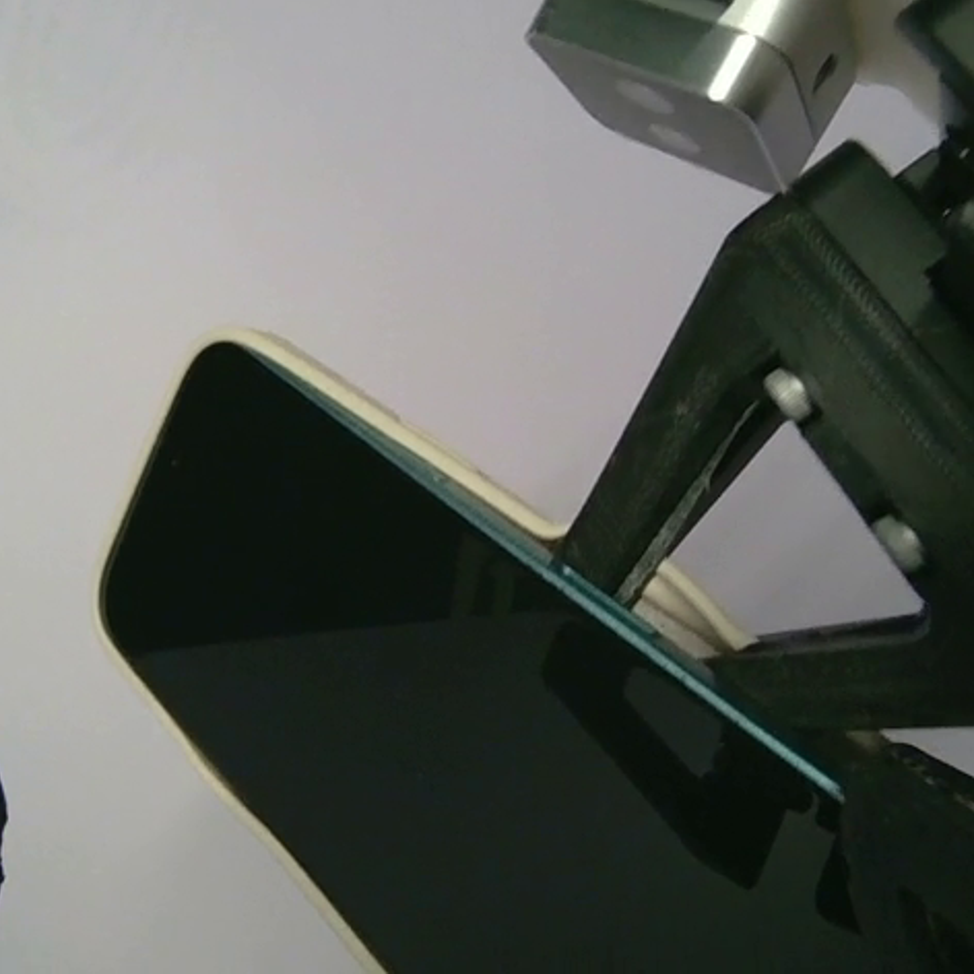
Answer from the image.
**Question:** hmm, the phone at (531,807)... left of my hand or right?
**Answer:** right

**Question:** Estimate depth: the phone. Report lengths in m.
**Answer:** 0.129

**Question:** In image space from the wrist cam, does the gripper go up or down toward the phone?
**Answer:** down

